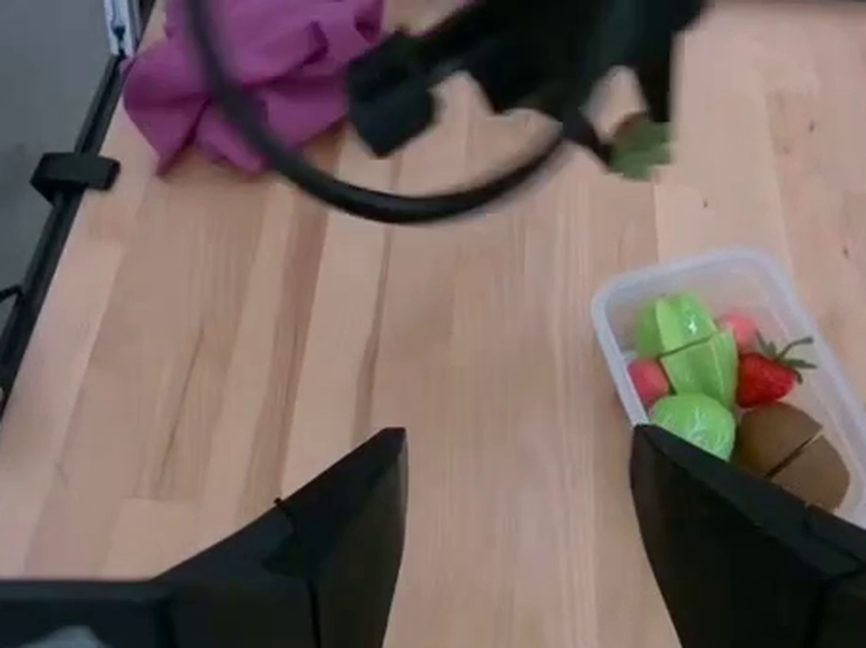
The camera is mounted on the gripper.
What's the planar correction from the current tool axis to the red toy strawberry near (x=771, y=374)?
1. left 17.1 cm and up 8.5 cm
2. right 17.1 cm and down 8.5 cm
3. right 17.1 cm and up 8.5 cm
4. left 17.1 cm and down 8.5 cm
2

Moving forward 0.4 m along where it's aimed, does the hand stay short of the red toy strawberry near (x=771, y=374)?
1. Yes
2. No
2

